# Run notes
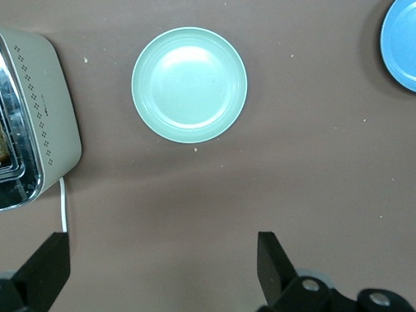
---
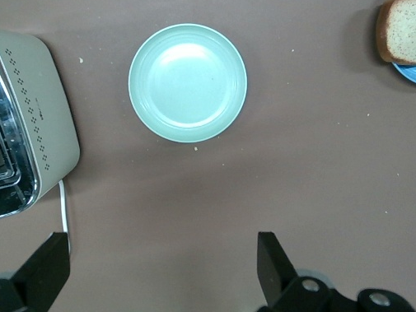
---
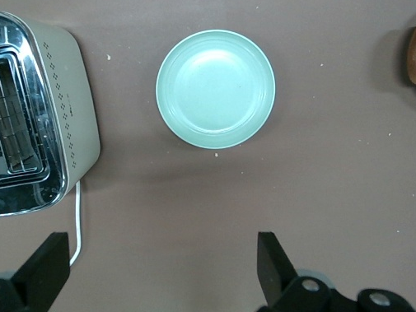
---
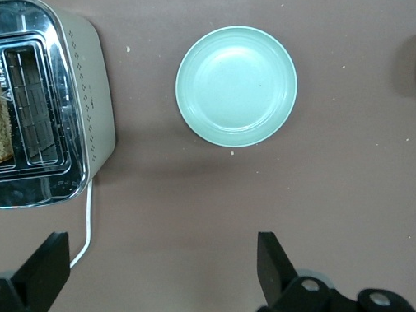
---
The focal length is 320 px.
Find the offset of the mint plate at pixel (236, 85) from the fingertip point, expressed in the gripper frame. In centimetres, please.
9.6 cm right, 8.4 cm up, 38.1 cm forward
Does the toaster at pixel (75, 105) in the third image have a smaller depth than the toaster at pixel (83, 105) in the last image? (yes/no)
no
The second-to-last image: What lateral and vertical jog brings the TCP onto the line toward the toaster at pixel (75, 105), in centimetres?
14.6 cm left, 5.4 cm up
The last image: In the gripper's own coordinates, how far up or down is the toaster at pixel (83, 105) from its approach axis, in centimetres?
5.7 cm up
